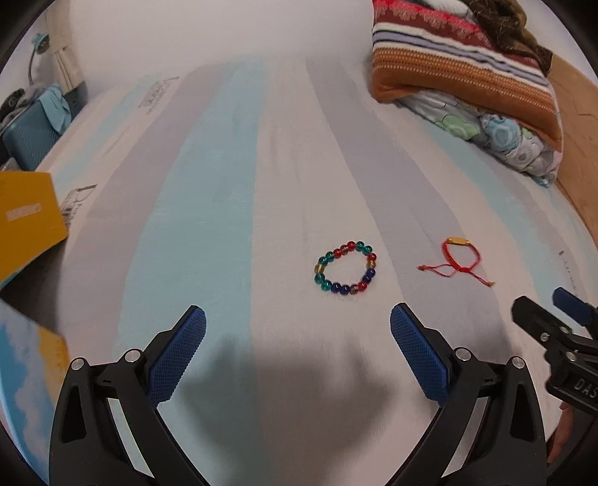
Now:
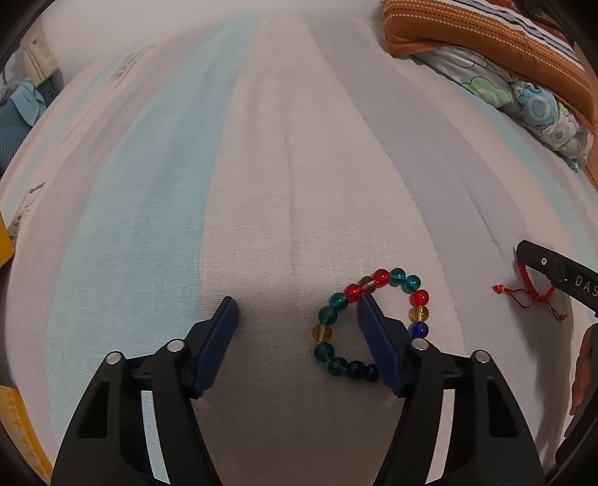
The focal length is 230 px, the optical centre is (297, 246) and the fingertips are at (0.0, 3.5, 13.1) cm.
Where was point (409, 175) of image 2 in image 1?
[371, 201]
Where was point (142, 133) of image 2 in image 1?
[193, 160]
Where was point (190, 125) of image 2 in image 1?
[231, 159]
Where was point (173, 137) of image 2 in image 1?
[220, 167]
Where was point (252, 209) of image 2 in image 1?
[281, 215]
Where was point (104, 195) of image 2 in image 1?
[172, 200]
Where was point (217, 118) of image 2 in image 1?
[250, 157]
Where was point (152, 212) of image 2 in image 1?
[216, 214]
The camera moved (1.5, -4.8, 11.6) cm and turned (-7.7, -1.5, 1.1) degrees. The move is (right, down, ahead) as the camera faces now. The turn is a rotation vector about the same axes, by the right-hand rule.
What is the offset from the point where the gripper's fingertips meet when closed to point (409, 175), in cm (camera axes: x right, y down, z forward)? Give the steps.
Same point in image 1: (371, 201)
Lens distortion: too large to triangulate
Estimated depth ≈ 16.2 cm
Right of the camera ≈ 8.9 cm
Down from the camera ≈ -5.6 cm
Offset = (right, down, depth) - fingertips = (8.9, -5.6, 16.2) - (0.0, 3.5, 13.1) = (8.9, -9.1, 3.1) cm
Between the fingers? no
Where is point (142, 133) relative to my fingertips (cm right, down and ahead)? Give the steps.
Same point in image 1: (193, 160)
Lens distortion: too large to triangulate
Estimated depth ≈ 19.6 cm
Right of the camera ≈ -17.7 cm
Down from the camera ≈ -12.9 cm
Offset = (right, down, depth) - fingertips = (-17.7, -12.9, 19.6) - (0.0, 3.5, 13.1) = (-17.7, -16.4, 6.5) cm
Between the fingers? no
